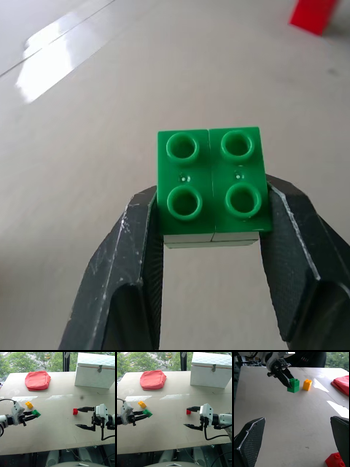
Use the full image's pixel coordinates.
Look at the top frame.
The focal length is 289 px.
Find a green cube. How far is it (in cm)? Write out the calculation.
Pixel: (212, 185)
Edges: (210, 129), (215, 242)
Span in pixels = √((215 - 210)² + (242 - 129)²) = 113 px
Real span ≈ 3.5 cm
Depth = focal length × real span / span in pixels = 289 × 3.5 / 113 = 9.0 cm
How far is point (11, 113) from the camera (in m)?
0.202
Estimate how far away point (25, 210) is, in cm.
16.3
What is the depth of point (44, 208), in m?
0.164
